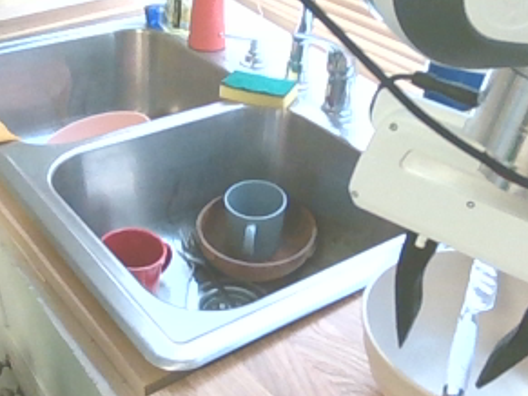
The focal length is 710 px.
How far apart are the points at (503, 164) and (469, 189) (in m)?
0.03
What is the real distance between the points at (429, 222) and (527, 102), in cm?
10.7
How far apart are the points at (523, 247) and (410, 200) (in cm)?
7.2
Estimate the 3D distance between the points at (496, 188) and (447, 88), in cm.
6.6
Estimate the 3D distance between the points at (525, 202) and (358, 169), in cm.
10.3
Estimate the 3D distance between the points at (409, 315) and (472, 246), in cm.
7.9
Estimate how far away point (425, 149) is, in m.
0.44
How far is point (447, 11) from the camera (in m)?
0.30
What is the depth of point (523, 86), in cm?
36.7
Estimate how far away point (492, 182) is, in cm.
42.3
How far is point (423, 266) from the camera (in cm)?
47.8
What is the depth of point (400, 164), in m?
0.45
